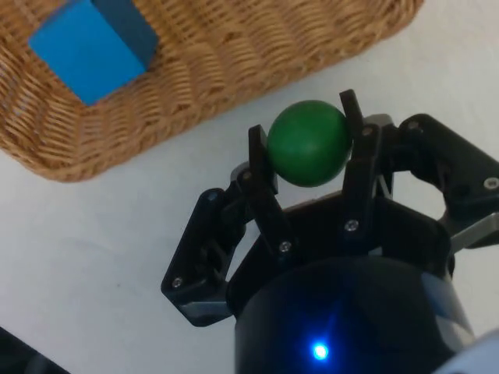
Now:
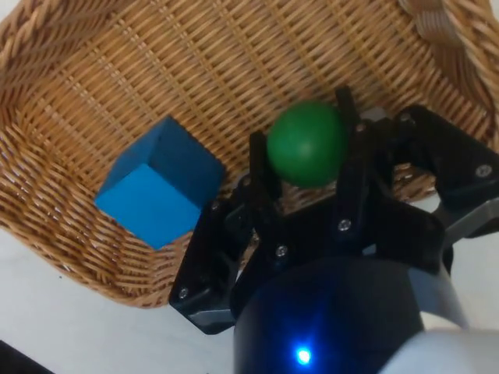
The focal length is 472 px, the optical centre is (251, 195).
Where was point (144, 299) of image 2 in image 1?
[67, 171]
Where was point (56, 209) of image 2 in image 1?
out of view
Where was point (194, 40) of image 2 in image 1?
out of view
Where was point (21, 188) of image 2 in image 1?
out of view
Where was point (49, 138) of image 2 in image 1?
out of view
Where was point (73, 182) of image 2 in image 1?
out of view
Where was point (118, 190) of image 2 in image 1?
[56, 30]
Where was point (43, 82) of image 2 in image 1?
out of view
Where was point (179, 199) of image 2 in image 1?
[119, 46]
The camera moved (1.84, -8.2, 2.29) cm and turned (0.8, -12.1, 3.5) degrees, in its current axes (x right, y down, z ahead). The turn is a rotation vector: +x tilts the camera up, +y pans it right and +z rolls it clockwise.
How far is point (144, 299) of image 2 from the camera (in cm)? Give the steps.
In image 1: (67, 171)
Lens distortion: small
With the camera's turn undone = (67, 171) rotated by (-0.8, 12.1, -3.5) degrees = (174, 186)
Disparity in y = 186 - 299 = -113 px
Pixels from centre = 186 - 195 = -9 px
Depth = (focal length * move down - pixels from centre * move ahead) / disparity = (472 * (-8.2) - (-9) * 2.29) / (-113) = (-3870.4 - (-20.61)) / (-113) = -3849.79 / (-113) = 34.1 cm
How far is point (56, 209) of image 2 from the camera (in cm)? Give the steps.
In image 1: out of view, so can't triangulate
Estimated depth ≈ 32.9 cm
